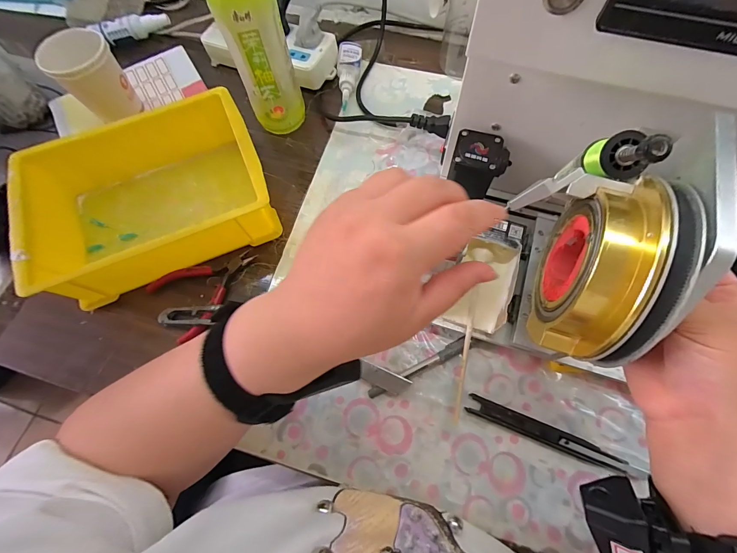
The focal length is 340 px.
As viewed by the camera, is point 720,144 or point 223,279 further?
point 223,279

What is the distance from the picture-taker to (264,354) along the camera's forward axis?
194 mm

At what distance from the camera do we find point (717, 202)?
0.166 metres

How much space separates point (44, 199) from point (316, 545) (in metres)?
0.451

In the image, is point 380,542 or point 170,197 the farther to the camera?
point 170,197

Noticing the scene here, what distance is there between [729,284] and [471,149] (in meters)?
0.203

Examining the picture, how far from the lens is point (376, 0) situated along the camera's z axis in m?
0.476

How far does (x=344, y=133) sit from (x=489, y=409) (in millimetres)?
380

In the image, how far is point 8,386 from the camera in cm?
101.7

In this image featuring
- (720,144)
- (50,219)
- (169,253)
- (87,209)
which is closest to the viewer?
(720,144)

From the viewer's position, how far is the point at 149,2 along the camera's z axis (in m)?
0.561

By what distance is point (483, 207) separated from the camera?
0.575 feet

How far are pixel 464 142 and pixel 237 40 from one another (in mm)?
251

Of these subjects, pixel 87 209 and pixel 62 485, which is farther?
pixel 87 209

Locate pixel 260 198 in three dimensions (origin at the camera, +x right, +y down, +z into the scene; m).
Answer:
(-0.109, -0.080, 0.350)

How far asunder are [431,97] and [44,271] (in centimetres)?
49.2

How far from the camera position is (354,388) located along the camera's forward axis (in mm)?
343

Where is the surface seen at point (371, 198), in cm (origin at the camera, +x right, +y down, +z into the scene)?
(0.2, -4.0, 17.4)

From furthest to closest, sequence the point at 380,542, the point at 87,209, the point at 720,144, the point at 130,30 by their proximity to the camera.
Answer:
the point at 130,30 > the point at 87,209 > the point at 380,542 > the point at 720,144

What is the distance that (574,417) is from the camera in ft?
1.055

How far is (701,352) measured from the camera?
18.0 centimetres

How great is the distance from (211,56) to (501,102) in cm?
44.8

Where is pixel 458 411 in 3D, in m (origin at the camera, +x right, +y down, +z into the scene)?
(0.088, 0.132, 0.330)
